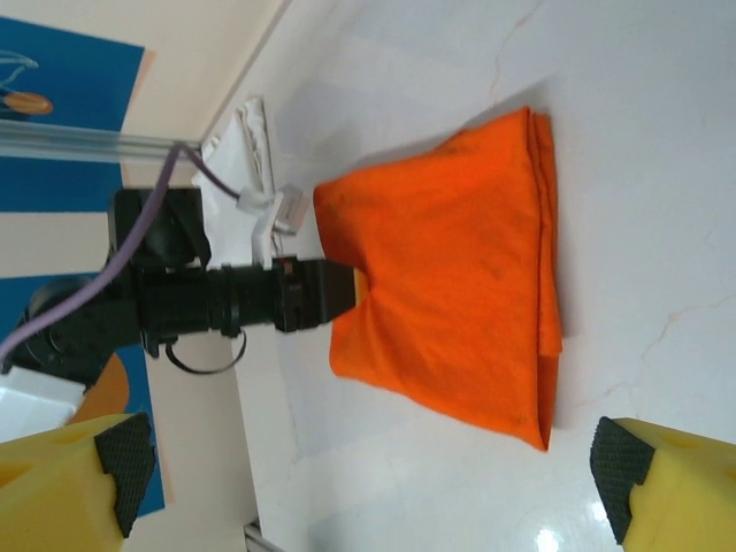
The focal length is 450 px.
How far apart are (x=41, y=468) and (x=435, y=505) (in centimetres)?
39.4

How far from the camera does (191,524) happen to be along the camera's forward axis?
0.76 meters

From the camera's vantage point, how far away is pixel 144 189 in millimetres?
346

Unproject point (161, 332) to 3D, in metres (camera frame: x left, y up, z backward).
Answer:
(0.158, -0.044, -0.349)

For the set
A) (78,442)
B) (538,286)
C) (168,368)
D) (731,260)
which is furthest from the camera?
(168,368)

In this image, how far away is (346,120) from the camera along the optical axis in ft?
1.54

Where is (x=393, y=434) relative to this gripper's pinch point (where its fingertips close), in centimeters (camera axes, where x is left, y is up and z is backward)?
(-2.6, -12.1, -34.8)

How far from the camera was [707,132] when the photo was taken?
223mm

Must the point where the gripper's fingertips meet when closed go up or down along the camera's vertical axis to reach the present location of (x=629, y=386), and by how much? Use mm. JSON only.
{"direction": "down", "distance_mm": 31}

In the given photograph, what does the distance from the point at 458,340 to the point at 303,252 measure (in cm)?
27.4

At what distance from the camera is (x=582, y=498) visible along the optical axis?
29.0 centimetres

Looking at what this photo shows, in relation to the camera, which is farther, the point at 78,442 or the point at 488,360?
the point at 488,360

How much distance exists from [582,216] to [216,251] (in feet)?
1.90

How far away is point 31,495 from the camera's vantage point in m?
0.06

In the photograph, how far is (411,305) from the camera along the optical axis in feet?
1.28

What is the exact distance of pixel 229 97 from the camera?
2.427 feet

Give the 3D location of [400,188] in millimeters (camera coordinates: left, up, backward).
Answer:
(-30, 75, -388)

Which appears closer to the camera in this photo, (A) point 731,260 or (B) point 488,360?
(A) point 731,260

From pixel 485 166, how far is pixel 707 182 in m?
0.13

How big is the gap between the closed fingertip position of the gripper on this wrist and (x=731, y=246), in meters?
0.22

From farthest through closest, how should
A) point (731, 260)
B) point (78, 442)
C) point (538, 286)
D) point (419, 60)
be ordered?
point (419, 60), point (538, 286), point (731, 260), point (78, 442)

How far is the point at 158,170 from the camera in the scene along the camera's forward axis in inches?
34.53

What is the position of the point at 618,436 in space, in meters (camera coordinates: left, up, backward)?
(-0.048, -0.030, -0.085)

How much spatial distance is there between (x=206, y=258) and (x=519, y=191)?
0.25 metres

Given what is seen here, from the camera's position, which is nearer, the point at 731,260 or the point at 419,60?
the point at 731,260

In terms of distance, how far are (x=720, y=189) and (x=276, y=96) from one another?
51.1 centimetres

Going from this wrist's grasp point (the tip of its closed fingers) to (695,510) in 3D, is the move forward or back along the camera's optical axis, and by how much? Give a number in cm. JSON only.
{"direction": "back", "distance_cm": 2.8}
